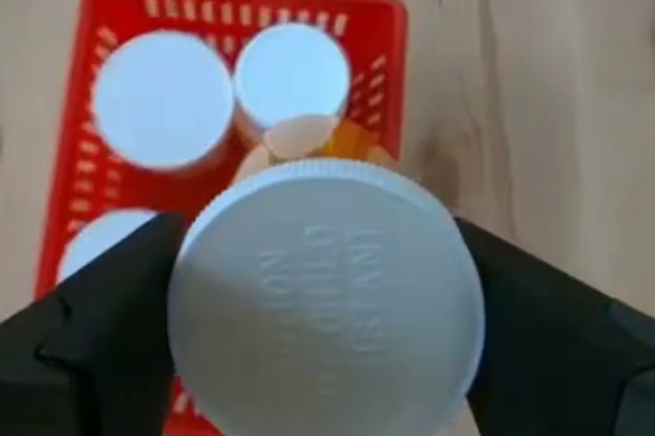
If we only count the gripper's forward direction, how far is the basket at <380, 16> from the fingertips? 12.6 cm
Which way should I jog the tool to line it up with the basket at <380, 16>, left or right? Right
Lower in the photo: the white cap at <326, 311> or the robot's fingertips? The white cap at <326, 311>
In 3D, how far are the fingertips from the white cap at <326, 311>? 2.1 cm
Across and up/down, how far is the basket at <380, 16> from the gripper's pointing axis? 3.1 cm to the right and 2.1 cm up
